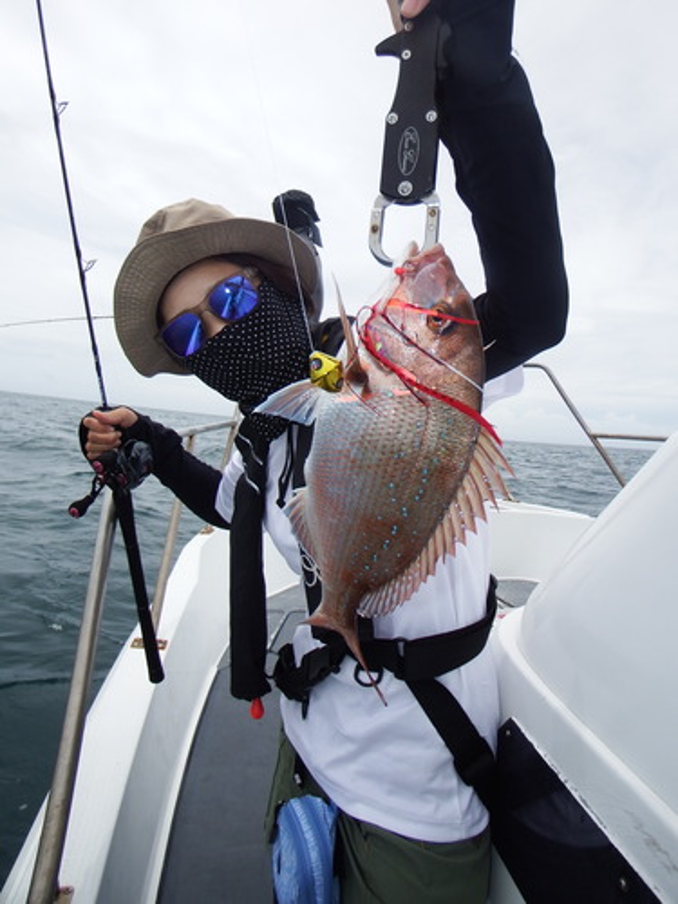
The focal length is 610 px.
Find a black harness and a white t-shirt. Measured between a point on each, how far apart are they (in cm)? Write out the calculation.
Black harness: at (416, 678), depth ~ 73.3 cm
White t-shirt: at (395, 733), depth ~ 74.9 cm
Difference in the image plane ~ 7.7 cm
Depth difference = 74.9 - 73.3 = 1.6 cm
Straight-line distance = sqrt(difference in the image plane**2 + depth difference**2) = sqrt(7.7**2 + 1.6**2) = 7.9 cm
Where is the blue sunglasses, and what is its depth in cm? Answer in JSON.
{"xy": [216, 302], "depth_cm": 88.7}
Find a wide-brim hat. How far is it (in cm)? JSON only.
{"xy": [183, 252], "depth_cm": 91.6}
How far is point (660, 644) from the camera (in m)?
0.615
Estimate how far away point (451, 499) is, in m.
0.657
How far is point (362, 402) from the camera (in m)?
0.665
